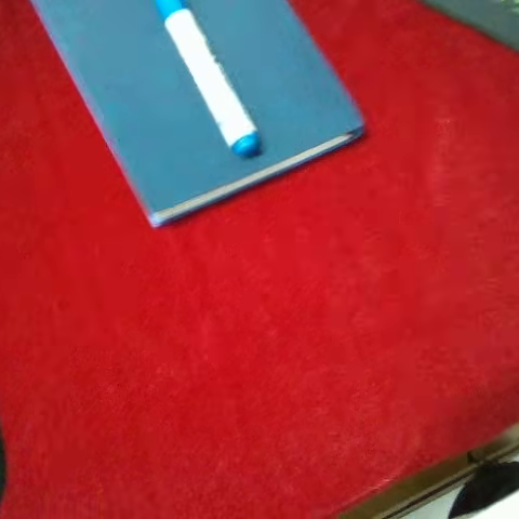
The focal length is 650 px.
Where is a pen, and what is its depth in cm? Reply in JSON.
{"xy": [238, 130], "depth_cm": 39.7}
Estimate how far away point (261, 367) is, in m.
0.382
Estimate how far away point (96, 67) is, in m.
0.417
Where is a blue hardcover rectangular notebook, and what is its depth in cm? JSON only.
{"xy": [130, 75], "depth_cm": 41.7}
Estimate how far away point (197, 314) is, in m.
0.388
